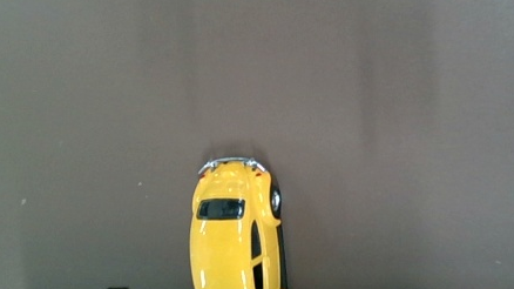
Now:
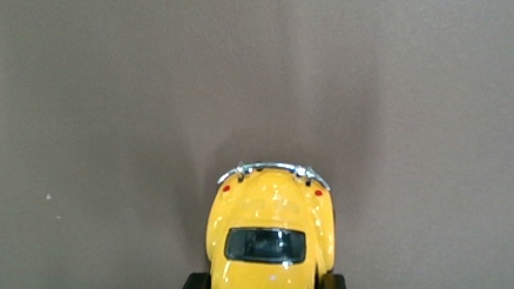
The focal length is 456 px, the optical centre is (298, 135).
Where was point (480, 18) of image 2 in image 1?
[417, 50]
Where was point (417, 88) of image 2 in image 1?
[373, 105]
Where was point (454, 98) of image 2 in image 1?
[401, 110]
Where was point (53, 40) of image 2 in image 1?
[137, 83]
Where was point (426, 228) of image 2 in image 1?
[386, 208]
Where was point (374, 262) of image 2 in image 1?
[350, 232]
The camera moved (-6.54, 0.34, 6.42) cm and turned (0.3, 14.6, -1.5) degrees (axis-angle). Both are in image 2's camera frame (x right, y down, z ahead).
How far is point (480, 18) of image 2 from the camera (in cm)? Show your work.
Same point in image 1: (417, 50)
Lens distortion: small
Without the rotation = (417, 50) rotated by (-0.3, -14.6, 1.5) degrees = (300, 57)
Disparity in x = 300 - 480 = -180 px
Pixels from centre = 300 - 298 = 2 px
Depth = (focal length * move right - pixels from centre * move ahead) / disparity = (456 * (-6.54) - 2 * 6.42) / (-180) = (-2982.24 - 12.84) / (-180) = -2995.08 / (-180) = 16.6 cm
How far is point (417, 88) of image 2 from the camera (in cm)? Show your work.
Same point in image 1: (373, 105)
Lens distortion: small
Without the rotation = (373, 105) rotated by (-0.3, -14.6, 1.5) degrees = (257, 108)
Disparity in x = 257 - 417 = -160 px
Pixels from centre = 257 - 298 = -41 px
Depth = (focal length * move right - pixels from centre * move ahead) / disparity = (456 * (-6.54) - (-41) * 6.42) / (-160) = (-2982.24 - (-263.22)) / (-160) = -2719.02 / (-160) = 17.0 cm
